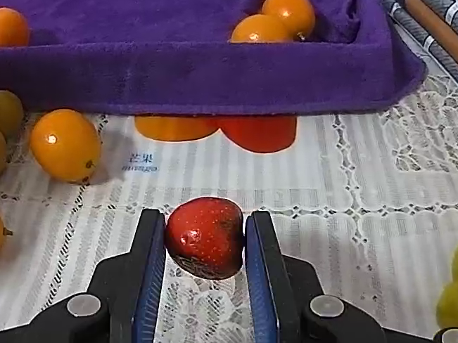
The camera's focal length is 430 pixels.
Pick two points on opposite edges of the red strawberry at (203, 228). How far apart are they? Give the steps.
Real span ≈ 2.3 cm
Endpoints: (203, 277), (204, 196)
Apparent span = sqrt((204 - 203)^2 + (277 - 196)^2) = 81 px
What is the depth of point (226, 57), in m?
0.206
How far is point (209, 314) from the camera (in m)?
0.146
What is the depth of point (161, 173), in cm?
19.9
